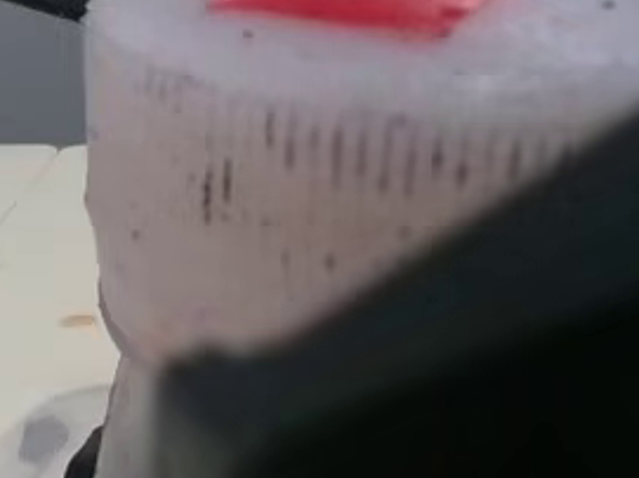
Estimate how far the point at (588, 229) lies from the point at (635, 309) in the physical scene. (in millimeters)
5 millimeters
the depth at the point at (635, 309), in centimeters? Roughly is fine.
5 centimeters
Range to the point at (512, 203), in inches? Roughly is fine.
2 inches
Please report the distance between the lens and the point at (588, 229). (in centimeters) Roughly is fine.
5 centimeters
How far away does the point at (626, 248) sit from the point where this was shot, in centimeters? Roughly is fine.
5 centimeters
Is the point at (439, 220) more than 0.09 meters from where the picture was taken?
no
